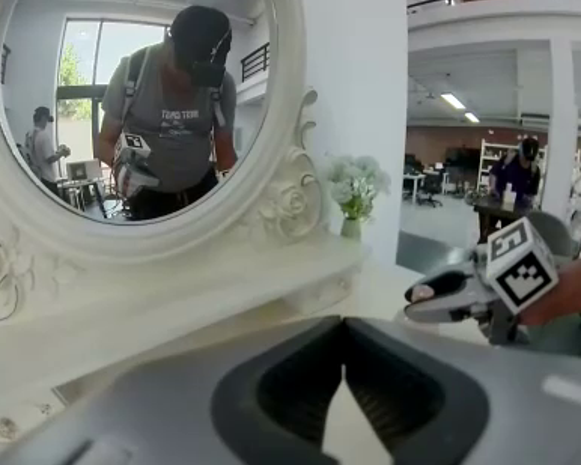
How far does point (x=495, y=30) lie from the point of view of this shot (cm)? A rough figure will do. 125 centimetres
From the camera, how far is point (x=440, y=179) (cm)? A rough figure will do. 453 centimetres
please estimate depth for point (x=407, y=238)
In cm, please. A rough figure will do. 280 centimetres
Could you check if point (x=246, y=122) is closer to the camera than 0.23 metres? No
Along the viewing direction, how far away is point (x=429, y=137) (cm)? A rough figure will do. 437 centimetres
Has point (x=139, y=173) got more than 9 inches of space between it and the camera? Yes
